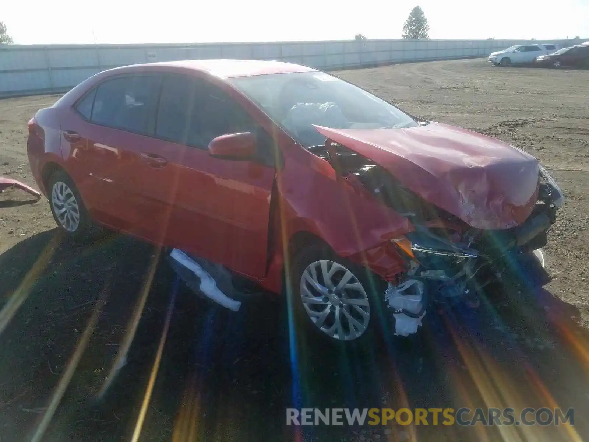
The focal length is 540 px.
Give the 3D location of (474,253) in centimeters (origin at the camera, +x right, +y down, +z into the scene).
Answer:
(102, 19, 303)

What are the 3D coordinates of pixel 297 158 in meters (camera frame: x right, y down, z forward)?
(0.02, -0.40, 3.42)

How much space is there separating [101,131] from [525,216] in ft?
11.6

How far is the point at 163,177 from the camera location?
4113mm

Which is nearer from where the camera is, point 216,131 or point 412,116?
point 216,131

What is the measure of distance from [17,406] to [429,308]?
243 cm

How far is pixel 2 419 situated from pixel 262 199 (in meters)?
1.95

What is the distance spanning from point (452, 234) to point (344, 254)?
65 cm

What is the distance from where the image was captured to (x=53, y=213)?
18.4ft

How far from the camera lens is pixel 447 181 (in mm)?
3148

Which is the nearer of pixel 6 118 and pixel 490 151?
pixel 490 151

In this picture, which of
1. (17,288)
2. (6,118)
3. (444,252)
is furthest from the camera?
(6,118)

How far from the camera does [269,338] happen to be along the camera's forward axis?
3.64m

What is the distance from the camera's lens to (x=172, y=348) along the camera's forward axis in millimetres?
3562

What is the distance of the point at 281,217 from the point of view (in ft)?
11.3

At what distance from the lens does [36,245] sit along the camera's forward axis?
5.45 metres

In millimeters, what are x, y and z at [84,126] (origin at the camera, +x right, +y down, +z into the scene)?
(-1940, -874, 4961)

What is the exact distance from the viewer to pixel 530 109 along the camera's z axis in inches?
551

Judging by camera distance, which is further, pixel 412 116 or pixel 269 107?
pixel 412 116

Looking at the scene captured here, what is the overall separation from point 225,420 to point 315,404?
0.50 metres

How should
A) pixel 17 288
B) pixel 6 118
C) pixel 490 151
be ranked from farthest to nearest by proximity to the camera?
pixel 6 118 > pixel 17 288 > pixel 490 151

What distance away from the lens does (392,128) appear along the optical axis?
13.7 feet

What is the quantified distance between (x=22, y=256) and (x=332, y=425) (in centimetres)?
375
